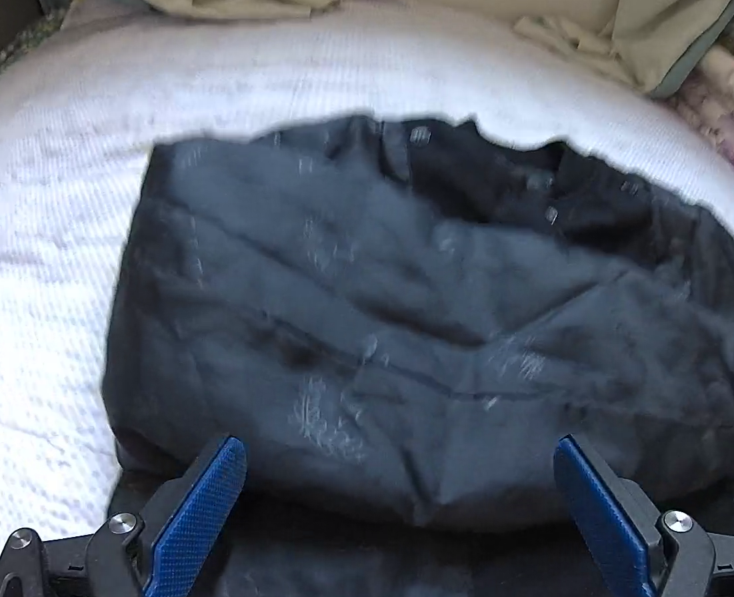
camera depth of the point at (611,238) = 26.4 cm
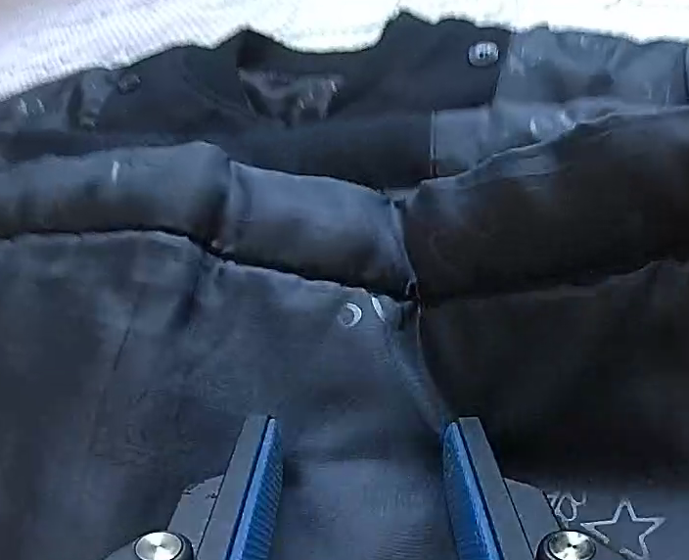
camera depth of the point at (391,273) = 15.3 cm
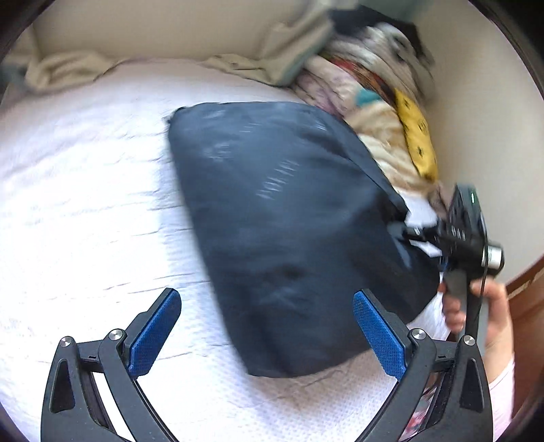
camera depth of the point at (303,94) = 63.2 cm
